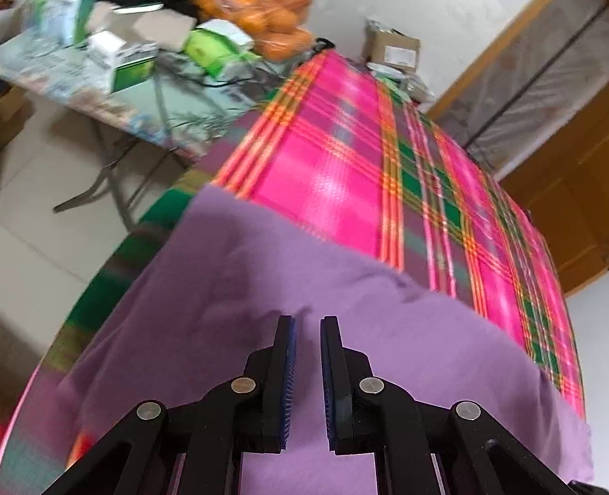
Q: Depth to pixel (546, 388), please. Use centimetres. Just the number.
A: 21.4
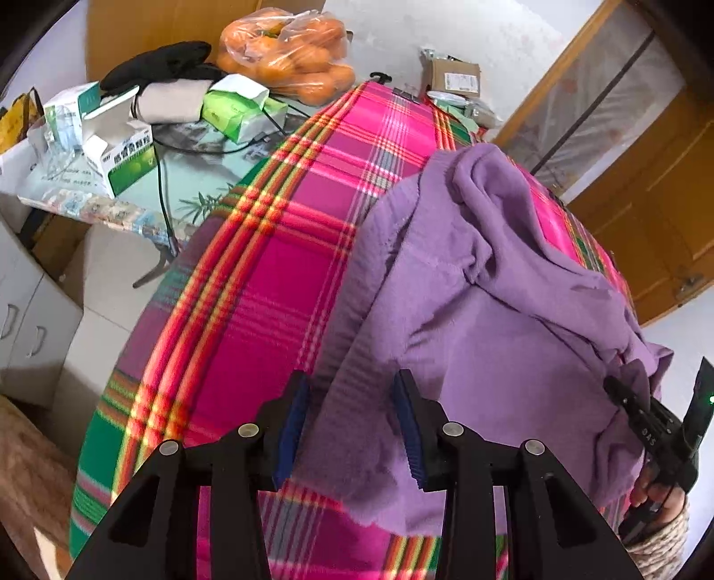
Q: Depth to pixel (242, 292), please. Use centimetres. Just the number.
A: 13.5
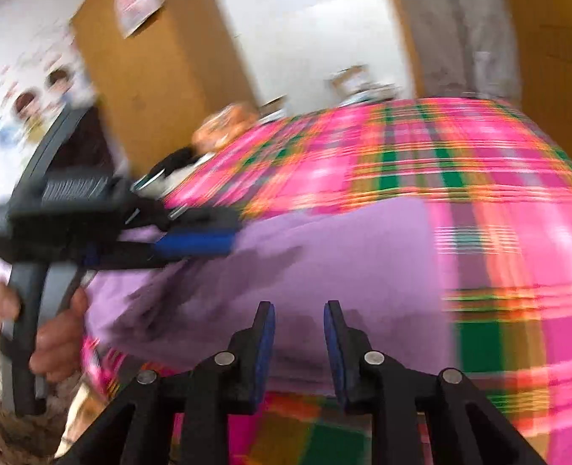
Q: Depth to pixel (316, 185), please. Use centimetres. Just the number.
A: 31.5
